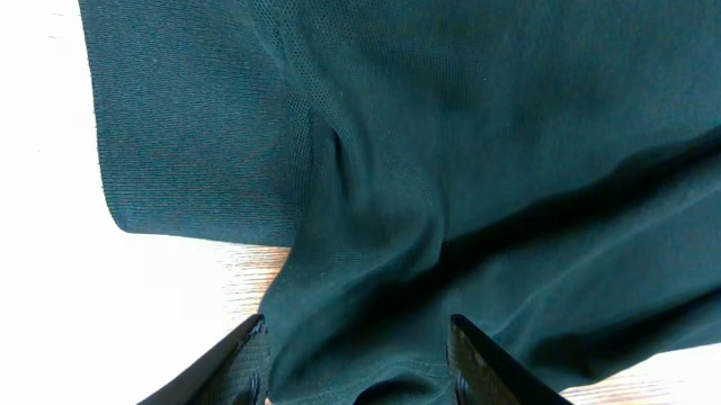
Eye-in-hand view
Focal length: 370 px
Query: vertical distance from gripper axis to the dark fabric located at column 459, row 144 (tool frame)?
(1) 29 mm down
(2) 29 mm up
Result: (2)
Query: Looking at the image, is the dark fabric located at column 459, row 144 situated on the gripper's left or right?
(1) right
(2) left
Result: (1)
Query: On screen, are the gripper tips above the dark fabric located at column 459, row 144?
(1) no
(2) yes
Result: (1)
